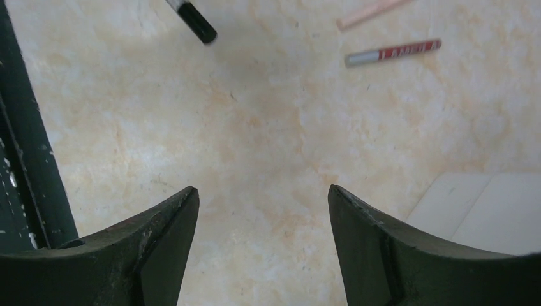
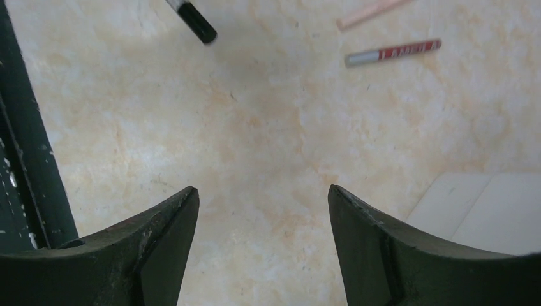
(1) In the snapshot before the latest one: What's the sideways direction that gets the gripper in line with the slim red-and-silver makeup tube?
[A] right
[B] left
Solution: A
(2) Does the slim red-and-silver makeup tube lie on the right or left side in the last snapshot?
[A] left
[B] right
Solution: B
